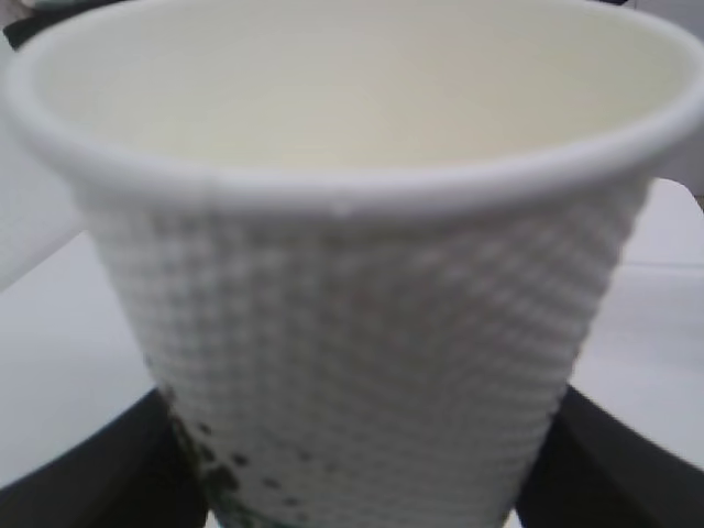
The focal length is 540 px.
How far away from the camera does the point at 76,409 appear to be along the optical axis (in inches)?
13.05

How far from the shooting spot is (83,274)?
0.47 m

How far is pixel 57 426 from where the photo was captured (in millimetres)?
321

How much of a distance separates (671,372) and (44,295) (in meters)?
0.46

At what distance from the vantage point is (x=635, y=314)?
364 millimetres

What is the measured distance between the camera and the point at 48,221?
53.3 cm

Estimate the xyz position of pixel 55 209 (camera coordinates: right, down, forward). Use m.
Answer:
(-0.295, -0.036, 0.543)

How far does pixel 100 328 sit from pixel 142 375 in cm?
7.3

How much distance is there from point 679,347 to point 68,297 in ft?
1.45

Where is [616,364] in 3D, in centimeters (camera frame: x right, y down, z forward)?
(15.8, 7.1, 32.6)

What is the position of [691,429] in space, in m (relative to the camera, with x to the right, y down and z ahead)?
(0.176, 0.095, 0.282)

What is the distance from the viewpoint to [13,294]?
451 millimetres

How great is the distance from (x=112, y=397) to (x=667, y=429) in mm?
316

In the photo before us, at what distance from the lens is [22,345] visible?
15.39 inches

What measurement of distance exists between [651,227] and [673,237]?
2.1 centimetres

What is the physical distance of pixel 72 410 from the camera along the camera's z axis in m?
0.33

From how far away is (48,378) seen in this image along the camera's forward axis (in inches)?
14.10
